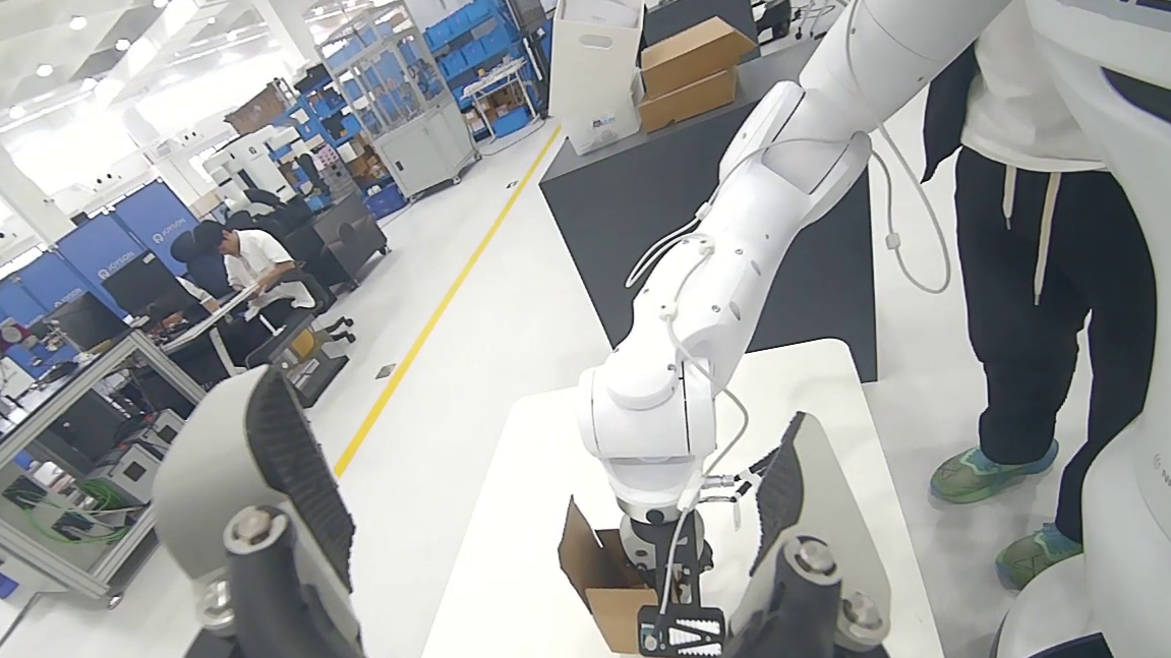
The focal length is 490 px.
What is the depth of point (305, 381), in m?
3.114
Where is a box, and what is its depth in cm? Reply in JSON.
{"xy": [707, 47], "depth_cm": 103.4}
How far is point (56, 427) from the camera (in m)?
2.727
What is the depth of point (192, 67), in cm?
640.0
